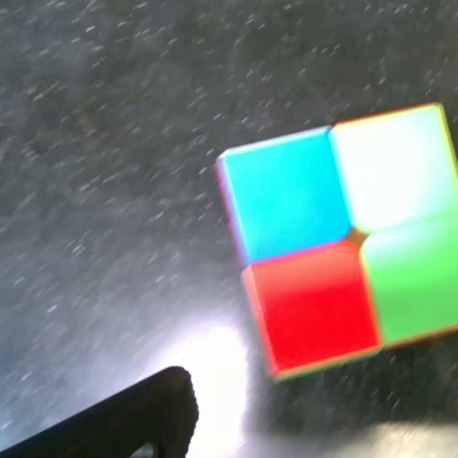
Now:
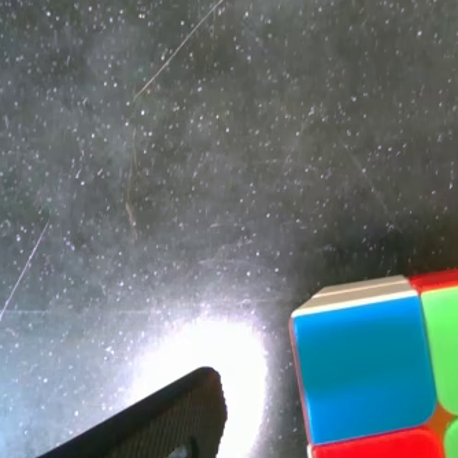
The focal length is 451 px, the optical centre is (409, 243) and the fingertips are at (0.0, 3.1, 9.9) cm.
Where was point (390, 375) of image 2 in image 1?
[310, 199]
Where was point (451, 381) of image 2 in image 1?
[364, 202]
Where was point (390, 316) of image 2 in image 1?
[307, 150]
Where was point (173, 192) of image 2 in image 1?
[126, 100]
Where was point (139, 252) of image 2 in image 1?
[98, 158]
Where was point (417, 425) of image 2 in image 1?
[336, 242]
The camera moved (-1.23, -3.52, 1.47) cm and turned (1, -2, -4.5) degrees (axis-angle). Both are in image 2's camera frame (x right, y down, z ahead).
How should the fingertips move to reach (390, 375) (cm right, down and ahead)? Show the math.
Same point in image 1: (310, 199)
Lens distortion: small
Corrected for the turn = (310, 199) rotated by (-1, 2, 4.5) degrees = (330, 200)
Disparity in y = 200 - 375 = -175 px
Pixels from centre = 200 - 243 = -43 px
Depth = (focal length × move down - pixels from centre × move ahead) / disparity = (451 × (-3.52) - (-43) × 1.47) / (-175) = (-1587.52 - (-63.21)) / (-175) = -1524.31 / (-175) = 8.7 cm
Right of the camera = (x - centre x) × depth / focal length = (390 - 409) × 8.7 / 451 = -0.4 cm
Down from the camera = (y - centre y) × depth / focal length = (375 - 243) × 8.7 / 451 = 2.5 cm
Offset = (right, down, depth) - fingertips = (-0.4, 2.5, 8.7) - (0.0, 3.1, 9.9) = (-0.4, -0.6, -1.2) cm
Would the fingertips close on that exact spot? yes
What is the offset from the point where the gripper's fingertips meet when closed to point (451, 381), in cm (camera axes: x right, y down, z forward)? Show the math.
Same point in image 1: (364, 202)
Lens distortion: small
Corrected for the turn = (364, 202) rotated by (-1, 2, 4.5) degrees = (383, 207)
Disparity in y = 207 - 381 = -174 px
Pixels from centre = 207 - 243 = -36 px
Depth = (focal length × move down - pixels from centre × move ahead) / disparity = (451 × (-3.52) - (-36) × 1.47) / (-174) = (-1587.52 - (-52.92)) / (-174) = -1534.6 / (-174) = 8.8 cm
Right of the camera = (x - centre x) × depth / focal length = (451 - 409) × 8.8 / 451 = 0.8 cm
Down from the camera = (y - centre y) × depth / focal length = (381 - 243) × 8.8 / 451 = 2.7 cm
Offset = (right, down, depth) - fingertips = (0.8, 2.7, 8.8) - (0.0, 3.1, 9.9) = (0.8, -0.4, -1.1) cm
Would the fingertips close on that exact spot? yes
